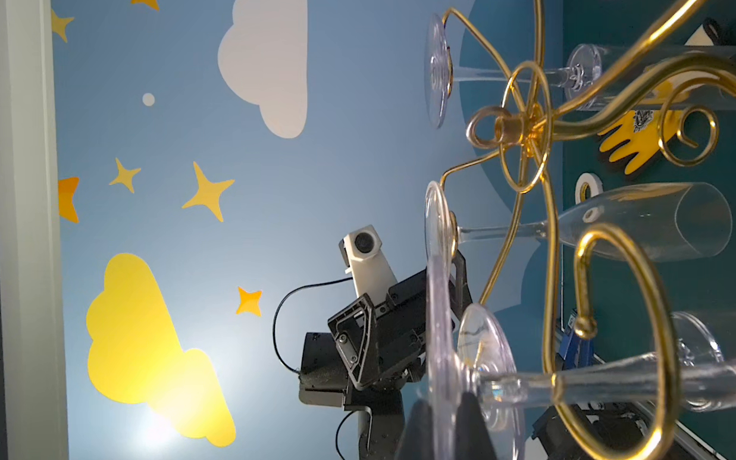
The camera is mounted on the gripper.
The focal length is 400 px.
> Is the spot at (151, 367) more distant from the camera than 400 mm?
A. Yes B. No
A
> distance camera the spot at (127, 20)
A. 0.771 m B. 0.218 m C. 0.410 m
A
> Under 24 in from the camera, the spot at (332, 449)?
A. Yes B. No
B
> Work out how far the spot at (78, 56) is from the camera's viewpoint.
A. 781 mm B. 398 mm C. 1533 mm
A
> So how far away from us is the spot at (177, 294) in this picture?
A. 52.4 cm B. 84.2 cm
B
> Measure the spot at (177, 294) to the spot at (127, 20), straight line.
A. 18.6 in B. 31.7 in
A
